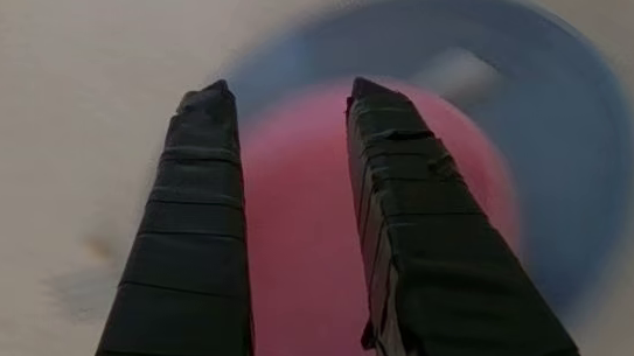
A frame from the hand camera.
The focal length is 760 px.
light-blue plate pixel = (572, 178)
